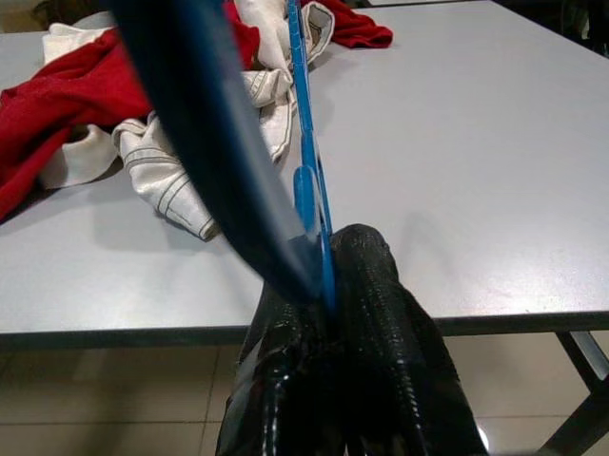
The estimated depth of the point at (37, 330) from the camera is 19.6 centimeters.
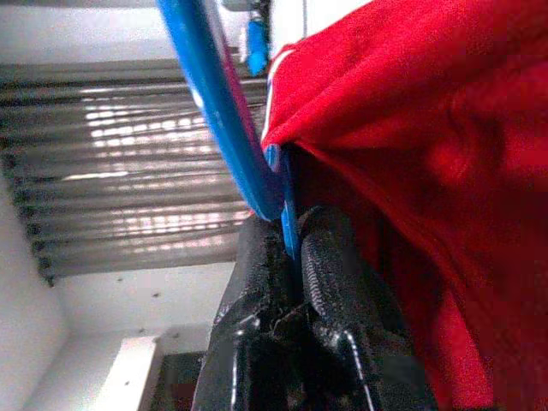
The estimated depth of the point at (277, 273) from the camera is 6.7 centimeters.
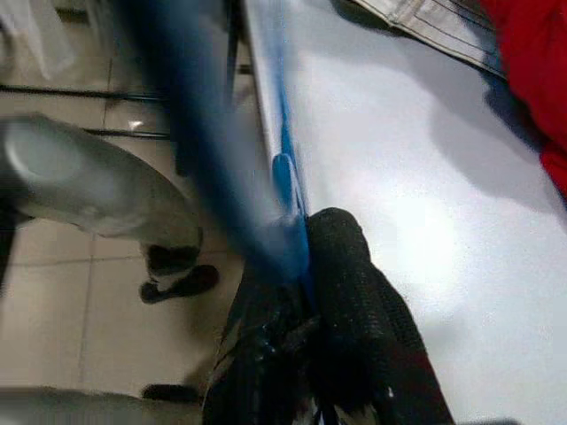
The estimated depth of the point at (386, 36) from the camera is 28.2 centimeters.
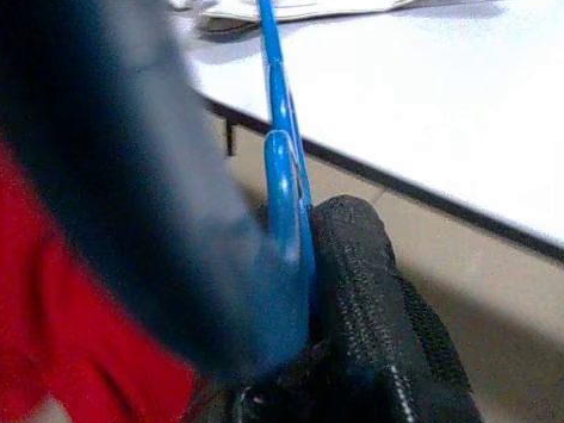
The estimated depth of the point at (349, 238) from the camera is 7.7 centimeters.
